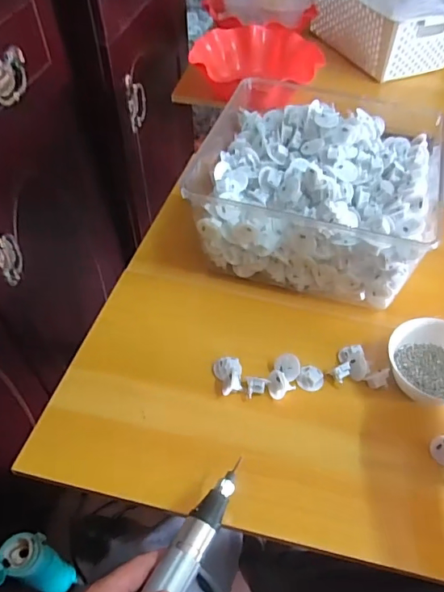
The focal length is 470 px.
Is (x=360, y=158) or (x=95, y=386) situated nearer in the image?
(x=95, y=386)

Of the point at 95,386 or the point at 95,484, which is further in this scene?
the point at 95,386

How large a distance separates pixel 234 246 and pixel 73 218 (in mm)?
315

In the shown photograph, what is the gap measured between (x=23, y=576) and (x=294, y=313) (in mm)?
554

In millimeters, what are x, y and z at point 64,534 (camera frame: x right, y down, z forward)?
(-294, 448, 868)

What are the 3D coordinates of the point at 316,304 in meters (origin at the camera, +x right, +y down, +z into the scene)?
(0.128, 0.012, 0.638)

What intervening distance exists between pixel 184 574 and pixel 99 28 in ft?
2.272

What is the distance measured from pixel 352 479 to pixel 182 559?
0.195m

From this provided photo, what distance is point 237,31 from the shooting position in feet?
2.984

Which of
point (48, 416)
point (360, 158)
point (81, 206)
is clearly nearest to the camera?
point (48, 416)

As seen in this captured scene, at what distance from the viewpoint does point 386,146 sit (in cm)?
67.7

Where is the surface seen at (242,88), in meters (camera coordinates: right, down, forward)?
(0.032, -0.293, 0.721)

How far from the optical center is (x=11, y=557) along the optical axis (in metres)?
0.686

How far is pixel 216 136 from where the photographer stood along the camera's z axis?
2.195 ft

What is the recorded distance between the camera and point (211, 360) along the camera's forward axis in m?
0.579

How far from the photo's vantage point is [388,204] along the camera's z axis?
60.7 centimetres

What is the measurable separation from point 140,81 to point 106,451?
1.994ft

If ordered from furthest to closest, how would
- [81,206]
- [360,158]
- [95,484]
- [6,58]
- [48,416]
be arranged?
[81,206] → [360,158] → [6,58] → [48,416] → [95,484]

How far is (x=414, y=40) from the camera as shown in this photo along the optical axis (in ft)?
2.878

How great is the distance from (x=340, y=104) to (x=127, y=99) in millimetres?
336

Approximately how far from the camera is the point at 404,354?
0.557m

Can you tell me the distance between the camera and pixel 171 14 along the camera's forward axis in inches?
35.74

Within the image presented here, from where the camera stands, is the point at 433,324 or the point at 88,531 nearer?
the point at 433,324
